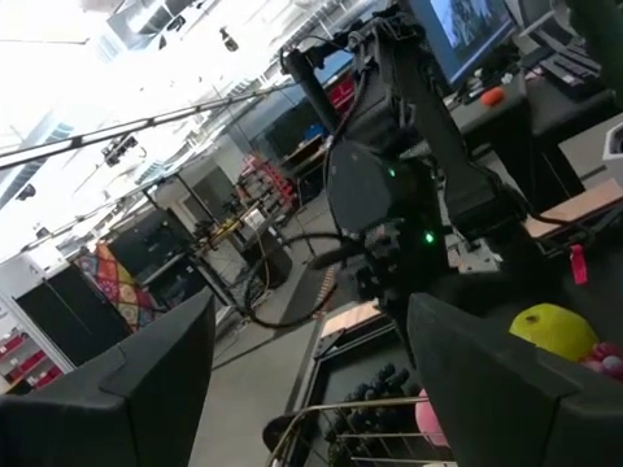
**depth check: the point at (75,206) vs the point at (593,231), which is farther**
The point at (75,206) is the more distant one.

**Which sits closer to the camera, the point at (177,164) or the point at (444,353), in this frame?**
The point at (444,353) is closer to the camera.

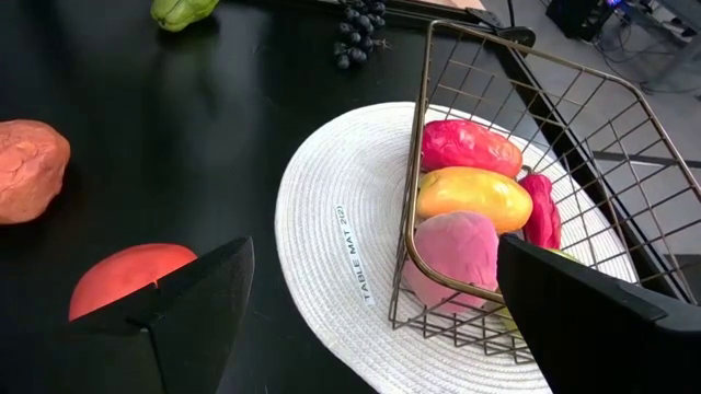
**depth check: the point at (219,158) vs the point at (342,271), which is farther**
The point at (219,158) is the more distant one.

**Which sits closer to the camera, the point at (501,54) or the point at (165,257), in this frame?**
The point at (165,257) is closer to the camera.

